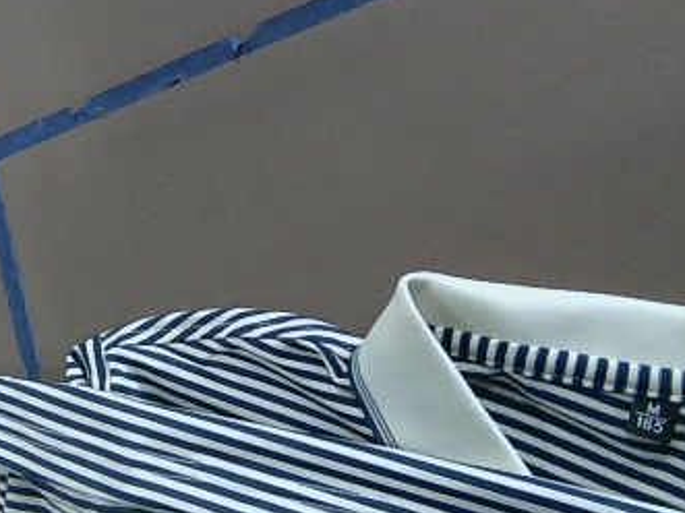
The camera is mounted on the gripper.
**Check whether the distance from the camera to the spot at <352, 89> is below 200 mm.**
no

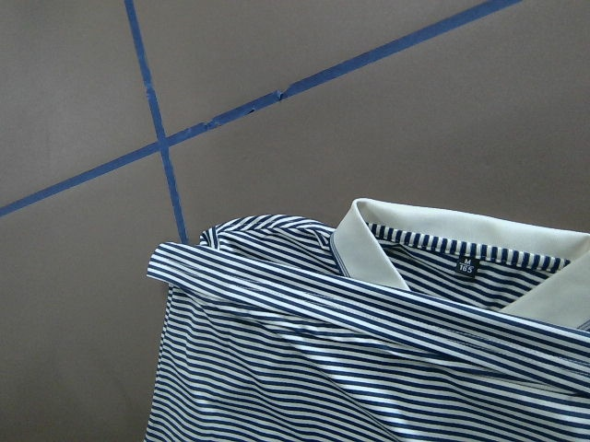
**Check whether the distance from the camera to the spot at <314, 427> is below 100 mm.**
no

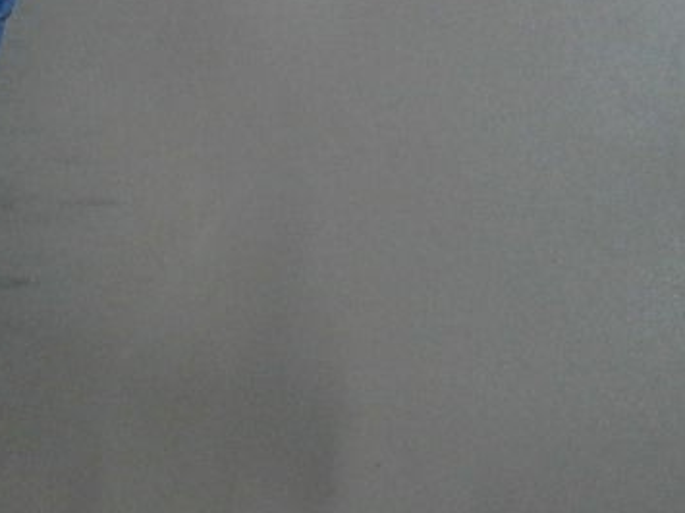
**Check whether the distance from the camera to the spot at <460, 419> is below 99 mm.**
no

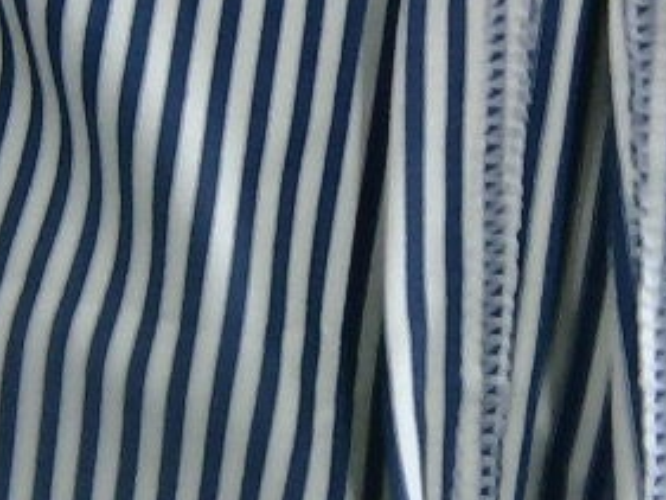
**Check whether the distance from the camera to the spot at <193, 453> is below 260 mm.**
yes

